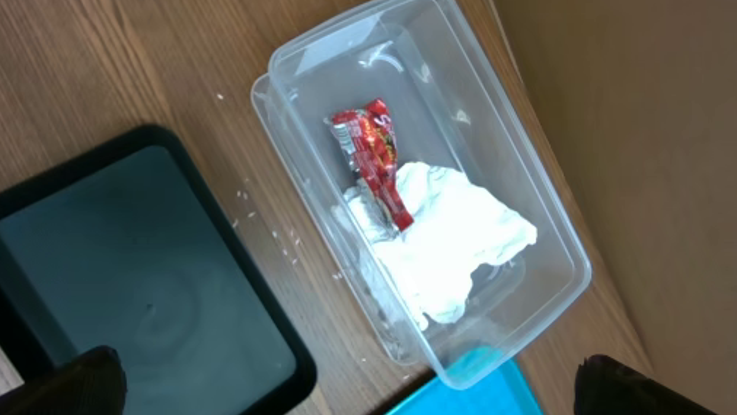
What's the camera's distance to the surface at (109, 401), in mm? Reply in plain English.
The range from the camera to the surface at (109, 401) is 89 millimeters.
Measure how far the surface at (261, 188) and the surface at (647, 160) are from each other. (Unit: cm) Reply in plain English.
The estimated distance from the surface at (647, 160) to the surface at (261, 188) is 39.2 centimeters.
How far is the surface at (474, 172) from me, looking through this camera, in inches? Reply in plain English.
The estimated depth of the surface at (474, 172) from the camera is 20.6 inches.
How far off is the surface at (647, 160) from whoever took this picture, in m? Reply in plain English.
Along the camera's viewing axis, the surface at (647, 160) is 0.491 meters out.
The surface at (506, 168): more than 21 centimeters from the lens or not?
yes
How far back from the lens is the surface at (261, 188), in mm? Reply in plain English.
Looking through the camera, the surface at (261, 188) is about 450 millimeters away.
